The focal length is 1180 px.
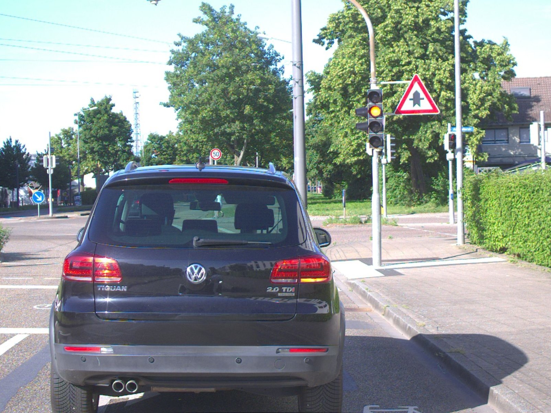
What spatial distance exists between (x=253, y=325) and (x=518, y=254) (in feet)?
53.3

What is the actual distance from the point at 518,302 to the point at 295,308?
7.99m

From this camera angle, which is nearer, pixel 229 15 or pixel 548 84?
pixel 229 15

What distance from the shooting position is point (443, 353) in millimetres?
10550

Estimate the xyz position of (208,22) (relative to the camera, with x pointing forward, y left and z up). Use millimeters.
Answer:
(71851, 4098, 11124)

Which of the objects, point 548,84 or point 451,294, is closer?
point 451,294

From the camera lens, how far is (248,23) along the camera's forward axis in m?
68.5

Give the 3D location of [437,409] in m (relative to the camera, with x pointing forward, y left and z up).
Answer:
(8.24, -1.13, -1.40)

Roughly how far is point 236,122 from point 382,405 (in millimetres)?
63028

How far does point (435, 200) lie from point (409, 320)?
137ft

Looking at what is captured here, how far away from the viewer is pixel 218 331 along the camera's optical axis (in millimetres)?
6876

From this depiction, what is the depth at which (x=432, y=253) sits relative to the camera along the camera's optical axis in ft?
80.2

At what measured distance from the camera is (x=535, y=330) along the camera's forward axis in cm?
1170

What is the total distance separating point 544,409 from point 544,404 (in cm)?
15

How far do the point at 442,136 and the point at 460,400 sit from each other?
141 feet

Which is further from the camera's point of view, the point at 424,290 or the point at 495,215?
the point at 495,215

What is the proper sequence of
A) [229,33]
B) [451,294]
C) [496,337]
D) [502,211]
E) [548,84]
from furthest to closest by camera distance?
[548,84] > [229,33] > [502,211] > [451,294] > [496,337]

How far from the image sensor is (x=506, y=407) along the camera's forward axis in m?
8.07

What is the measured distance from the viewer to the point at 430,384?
30.7 feet

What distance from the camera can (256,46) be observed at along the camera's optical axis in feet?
228

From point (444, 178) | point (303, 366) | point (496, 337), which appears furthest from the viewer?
point (444, 178)

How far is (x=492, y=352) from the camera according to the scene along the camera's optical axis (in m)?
10.3

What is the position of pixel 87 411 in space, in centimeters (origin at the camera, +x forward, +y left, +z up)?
(727, 116, -125)
